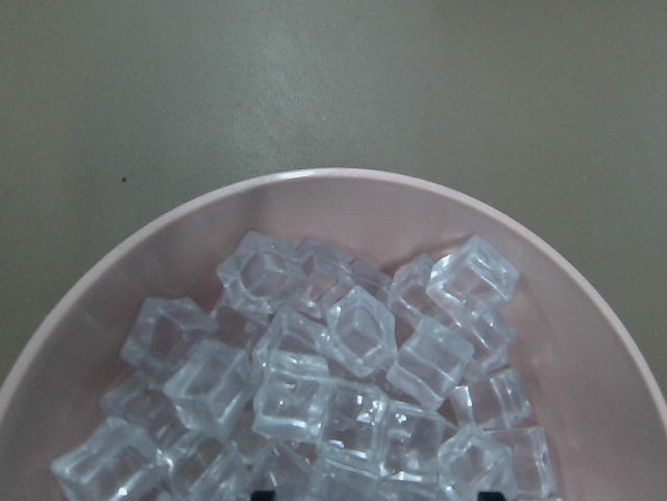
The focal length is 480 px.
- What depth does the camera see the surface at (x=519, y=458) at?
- approx. 18.3 cm
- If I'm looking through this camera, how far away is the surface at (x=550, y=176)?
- approx. 29.1 cm
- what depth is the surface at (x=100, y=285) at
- approx. 13.9 cm
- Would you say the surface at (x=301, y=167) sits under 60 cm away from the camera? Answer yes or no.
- yes
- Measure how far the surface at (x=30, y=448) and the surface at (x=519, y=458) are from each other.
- approx. 16.5 cm
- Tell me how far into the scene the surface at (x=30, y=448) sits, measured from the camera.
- approx. 13.4 cm
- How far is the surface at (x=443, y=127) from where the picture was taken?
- approx. 28.8 cm
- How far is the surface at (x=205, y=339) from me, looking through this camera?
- approx. 17.6 cm
